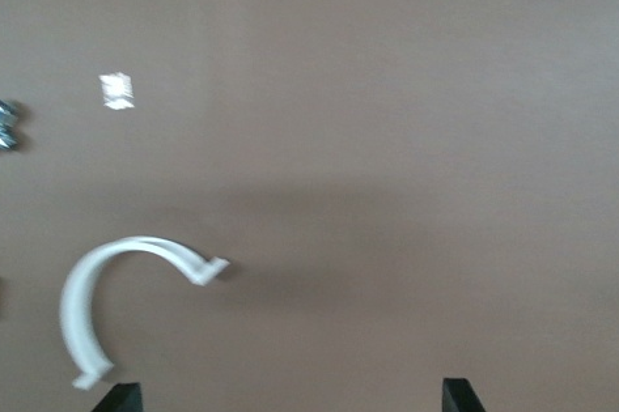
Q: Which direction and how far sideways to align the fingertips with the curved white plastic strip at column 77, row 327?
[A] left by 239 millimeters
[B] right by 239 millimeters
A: A
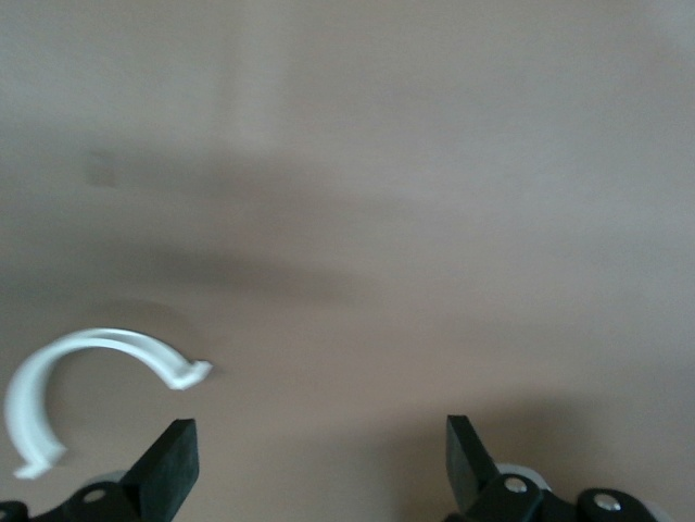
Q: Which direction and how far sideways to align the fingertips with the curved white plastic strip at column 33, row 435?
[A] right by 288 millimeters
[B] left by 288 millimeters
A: B
